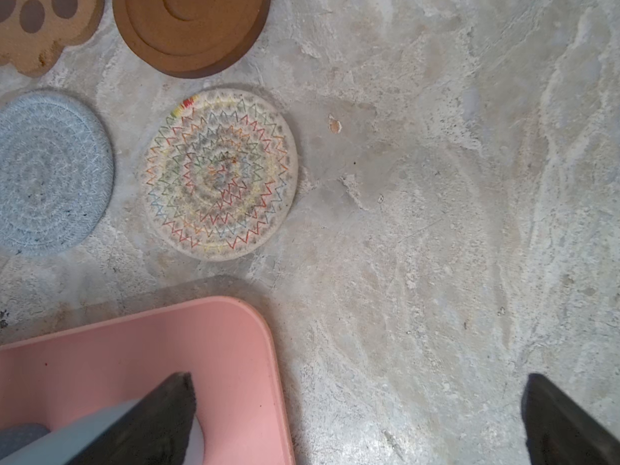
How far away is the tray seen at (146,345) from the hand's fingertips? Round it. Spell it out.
Seven inches.

